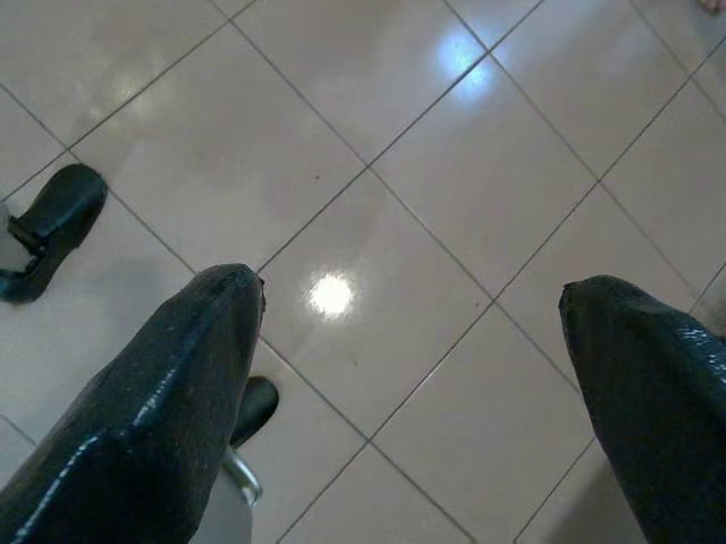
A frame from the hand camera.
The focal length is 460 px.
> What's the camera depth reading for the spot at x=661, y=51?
33.9 inches
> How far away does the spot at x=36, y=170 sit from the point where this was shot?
23.9 inches
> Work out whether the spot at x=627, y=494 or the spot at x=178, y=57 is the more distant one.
The spot at x=178, y=57
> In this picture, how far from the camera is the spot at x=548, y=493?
28.8 inches
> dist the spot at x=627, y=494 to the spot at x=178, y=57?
28.3 inches
